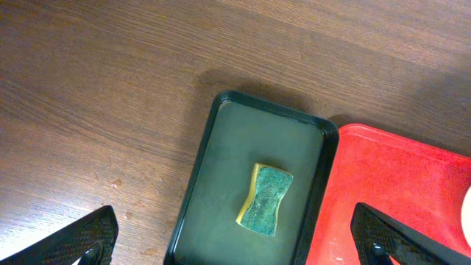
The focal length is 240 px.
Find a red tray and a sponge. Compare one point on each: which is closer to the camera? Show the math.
Red tray: pixel (396, 174), depth ≈ 38.2 cm
Sponge: pixel (272, 179), depth ≈ 34.4 cm
Depths: 34.4 < 38.2
Closer: sponge
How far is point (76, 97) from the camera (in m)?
0.363
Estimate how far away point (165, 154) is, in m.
0.365
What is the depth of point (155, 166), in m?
0.362
